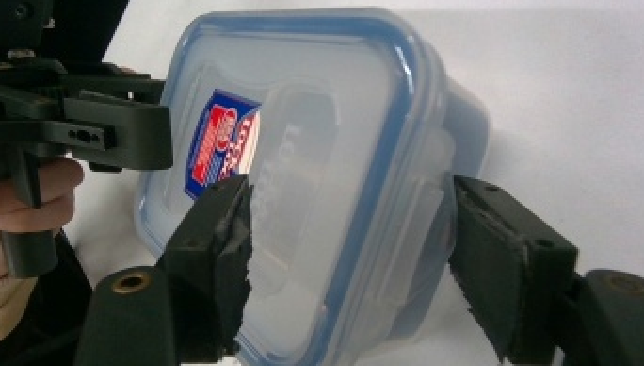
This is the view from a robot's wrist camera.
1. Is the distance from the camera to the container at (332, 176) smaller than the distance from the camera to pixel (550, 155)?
Yes
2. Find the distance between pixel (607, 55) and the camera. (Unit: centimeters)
11.6 centimeters
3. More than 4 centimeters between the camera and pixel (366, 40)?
Yes
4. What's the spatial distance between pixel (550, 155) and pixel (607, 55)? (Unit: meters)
0.031 meters
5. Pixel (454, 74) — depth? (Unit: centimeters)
14.6 centimeters
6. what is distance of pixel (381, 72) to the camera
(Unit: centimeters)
8.4 centimeters
